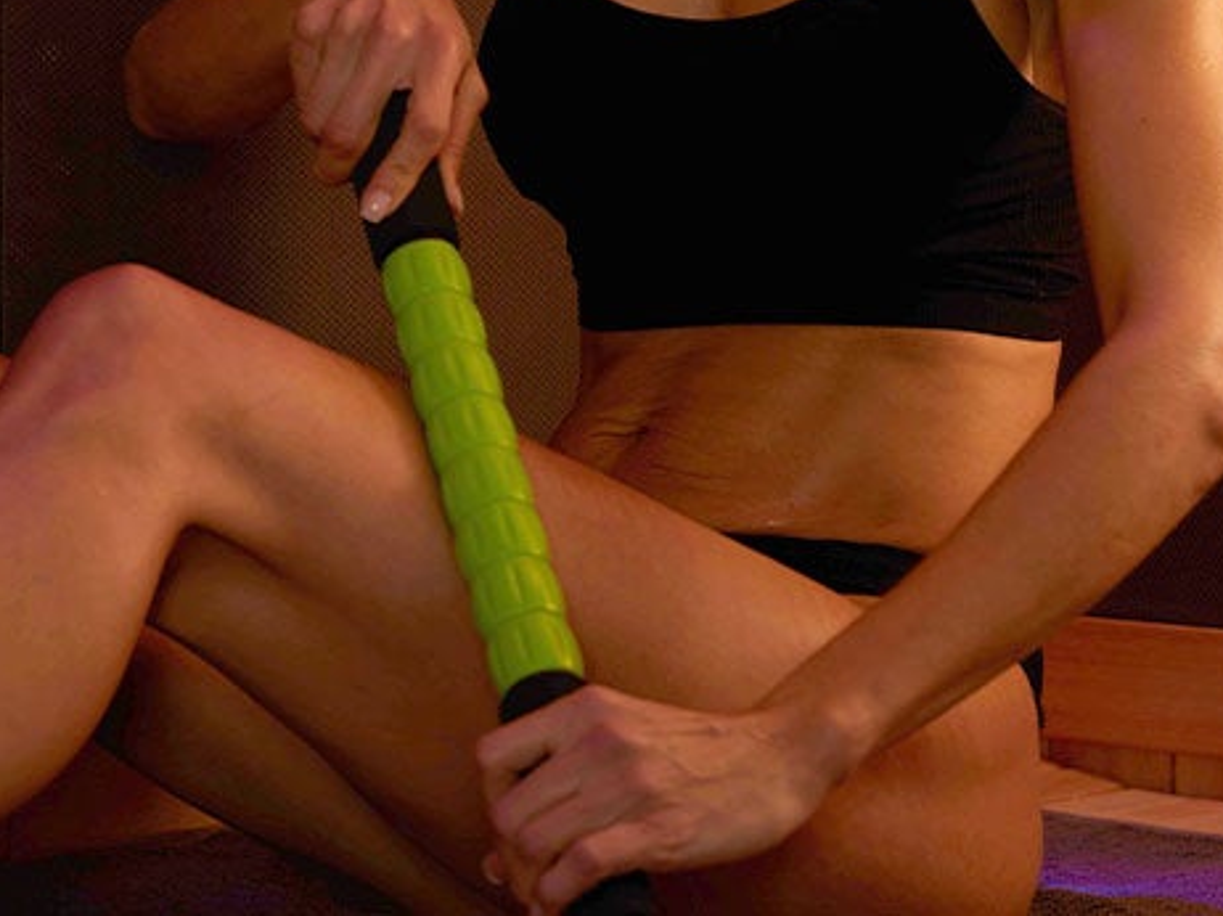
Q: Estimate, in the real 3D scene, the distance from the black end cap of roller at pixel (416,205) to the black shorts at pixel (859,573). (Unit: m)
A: 0.36
